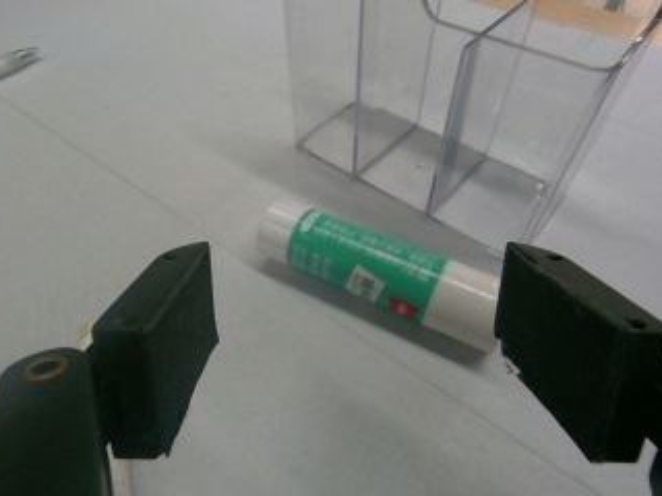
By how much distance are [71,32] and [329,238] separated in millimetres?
306

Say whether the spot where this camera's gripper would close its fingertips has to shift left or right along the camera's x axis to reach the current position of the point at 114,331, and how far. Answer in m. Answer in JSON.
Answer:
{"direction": "left", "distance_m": 0.037}

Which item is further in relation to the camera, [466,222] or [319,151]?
[319,151]

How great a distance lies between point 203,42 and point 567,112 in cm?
26.6

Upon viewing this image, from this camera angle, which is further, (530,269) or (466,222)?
(466,222)

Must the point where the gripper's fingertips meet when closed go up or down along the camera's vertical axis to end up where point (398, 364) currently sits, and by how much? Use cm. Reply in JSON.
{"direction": "down", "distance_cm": 3.4}

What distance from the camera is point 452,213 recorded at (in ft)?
0.655

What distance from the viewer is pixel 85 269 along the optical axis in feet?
0.622

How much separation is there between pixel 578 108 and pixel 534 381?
0.089m

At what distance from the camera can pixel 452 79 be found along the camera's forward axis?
0.513 ft

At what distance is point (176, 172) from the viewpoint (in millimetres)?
229

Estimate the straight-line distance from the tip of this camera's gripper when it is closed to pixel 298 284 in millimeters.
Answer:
75

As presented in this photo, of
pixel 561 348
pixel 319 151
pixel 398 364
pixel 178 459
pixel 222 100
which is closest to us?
pixel 561 348

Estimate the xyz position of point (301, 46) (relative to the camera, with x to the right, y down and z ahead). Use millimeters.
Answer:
(-13, -87, 193)

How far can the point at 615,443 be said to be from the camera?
0.237 ft

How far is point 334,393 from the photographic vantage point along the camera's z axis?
15.6cm

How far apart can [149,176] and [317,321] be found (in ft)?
0.398

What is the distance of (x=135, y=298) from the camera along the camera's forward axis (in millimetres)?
75

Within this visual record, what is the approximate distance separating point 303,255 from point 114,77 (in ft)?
0.694

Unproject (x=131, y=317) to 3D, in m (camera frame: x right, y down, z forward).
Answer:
(-0.031, 0.011, 0.068)

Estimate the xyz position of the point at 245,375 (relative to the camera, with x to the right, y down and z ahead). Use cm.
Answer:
(-3.1, 4.6, 16.0)

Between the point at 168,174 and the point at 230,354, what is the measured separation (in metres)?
0.110

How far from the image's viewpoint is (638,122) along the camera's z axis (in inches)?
10.01

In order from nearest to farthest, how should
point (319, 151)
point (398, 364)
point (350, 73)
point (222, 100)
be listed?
point (398, 364)
point (350, 73)
point (319, 151)
point (222, 100)

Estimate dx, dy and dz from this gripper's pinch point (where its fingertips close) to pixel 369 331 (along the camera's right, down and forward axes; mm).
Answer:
(10, 23, 59)

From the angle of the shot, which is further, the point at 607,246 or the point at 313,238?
the point at 607,246

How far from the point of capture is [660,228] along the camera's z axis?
0.205m
